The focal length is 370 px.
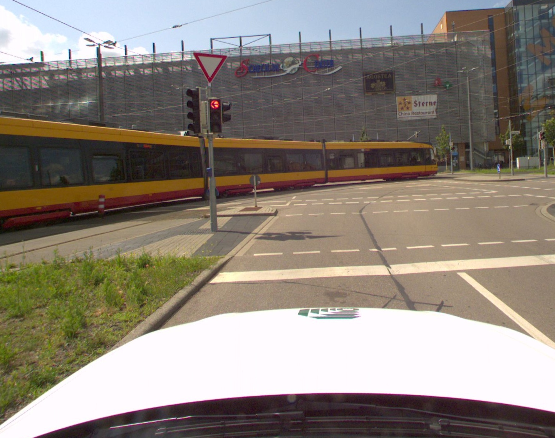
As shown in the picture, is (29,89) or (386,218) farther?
(29,89)

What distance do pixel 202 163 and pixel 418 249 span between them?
15.3 metres

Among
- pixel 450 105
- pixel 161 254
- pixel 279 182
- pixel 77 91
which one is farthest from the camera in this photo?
pixel 77 91

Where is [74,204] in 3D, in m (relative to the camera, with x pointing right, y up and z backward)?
(-6.64, 0.56, -13.42)

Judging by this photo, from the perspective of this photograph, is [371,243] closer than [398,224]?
Yes

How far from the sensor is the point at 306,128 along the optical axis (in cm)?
6352

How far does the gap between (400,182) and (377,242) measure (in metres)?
21.1

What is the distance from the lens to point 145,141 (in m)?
16.3

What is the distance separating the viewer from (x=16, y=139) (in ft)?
38.8

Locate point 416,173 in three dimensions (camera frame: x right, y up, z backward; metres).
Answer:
(12.37, 3.94, -31.52)

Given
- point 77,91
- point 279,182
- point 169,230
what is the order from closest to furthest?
1. point 169,230
2. point 279,182
3. point 77,91

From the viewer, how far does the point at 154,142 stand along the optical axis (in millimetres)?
16782

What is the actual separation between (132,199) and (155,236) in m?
7.13

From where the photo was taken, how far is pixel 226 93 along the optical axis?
214 feet

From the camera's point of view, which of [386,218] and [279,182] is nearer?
[386,218]

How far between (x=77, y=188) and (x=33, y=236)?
3.19m

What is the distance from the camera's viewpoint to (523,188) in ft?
55.4

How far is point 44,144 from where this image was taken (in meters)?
12.5

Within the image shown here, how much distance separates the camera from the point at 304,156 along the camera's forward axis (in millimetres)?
29096

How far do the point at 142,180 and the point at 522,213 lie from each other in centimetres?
1413

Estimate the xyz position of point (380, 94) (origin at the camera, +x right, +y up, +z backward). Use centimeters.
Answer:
(1773, 2106, -6033)

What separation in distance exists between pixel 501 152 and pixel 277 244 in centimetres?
7046

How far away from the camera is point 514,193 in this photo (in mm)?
15094
